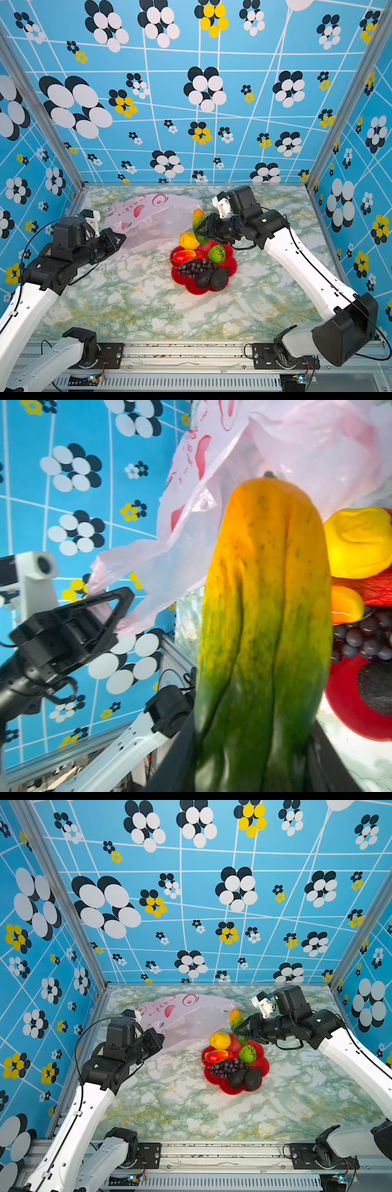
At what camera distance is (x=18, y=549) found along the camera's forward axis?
580mm

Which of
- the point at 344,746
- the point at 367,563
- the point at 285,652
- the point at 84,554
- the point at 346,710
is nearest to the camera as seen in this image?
the point at 285,652

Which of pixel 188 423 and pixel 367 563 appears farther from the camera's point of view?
pixel 188 423

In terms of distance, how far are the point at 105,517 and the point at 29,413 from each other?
22.0 cm

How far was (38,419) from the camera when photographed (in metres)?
0.544

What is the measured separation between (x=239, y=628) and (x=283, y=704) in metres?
0.023

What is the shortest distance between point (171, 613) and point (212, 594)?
2.368 ft

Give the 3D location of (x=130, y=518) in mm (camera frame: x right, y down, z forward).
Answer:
(-177, -208, 676)

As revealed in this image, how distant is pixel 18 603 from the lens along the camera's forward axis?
0.299 metres

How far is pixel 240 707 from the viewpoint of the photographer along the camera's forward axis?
2.36 inches

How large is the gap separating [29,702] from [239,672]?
334 mm

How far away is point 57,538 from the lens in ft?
2.001

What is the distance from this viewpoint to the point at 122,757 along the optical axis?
46.1cm

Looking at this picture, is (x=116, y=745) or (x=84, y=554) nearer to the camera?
(x=116, y=745)

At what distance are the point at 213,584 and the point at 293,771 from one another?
5.5 centimetres

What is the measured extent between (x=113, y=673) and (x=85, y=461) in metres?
0.551

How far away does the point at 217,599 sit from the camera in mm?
66

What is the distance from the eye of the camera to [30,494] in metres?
0.567

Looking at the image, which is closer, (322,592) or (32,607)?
(322,592)

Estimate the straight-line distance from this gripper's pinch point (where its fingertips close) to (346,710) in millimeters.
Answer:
238

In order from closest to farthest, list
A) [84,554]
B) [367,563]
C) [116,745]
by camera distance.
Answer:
[367,563] < [116,745] < [84,554]

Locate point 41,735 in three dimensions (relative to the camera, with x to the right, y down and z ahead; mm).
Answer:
(-400, 349, 696)

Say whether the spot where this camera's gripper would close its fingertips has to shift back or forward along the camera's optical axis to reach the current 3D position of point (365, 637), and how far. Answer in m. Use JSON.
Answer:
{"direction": "forward", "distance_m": 0.111}

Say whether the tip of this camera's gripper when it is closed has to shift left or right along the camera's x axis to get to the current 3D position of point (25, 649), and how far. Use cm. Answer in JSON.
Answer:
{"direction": "left", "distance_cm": 19.1}

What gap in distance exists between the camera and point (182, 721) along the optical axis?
48.0 centimetres

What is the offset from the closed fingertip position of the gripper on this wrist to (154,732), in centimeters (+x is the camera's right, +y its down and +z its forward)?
(-9.7, 20.1, 36.7)

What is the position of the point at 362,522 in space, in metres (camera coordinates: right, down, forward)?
(0.162, -0.067, 0.185)
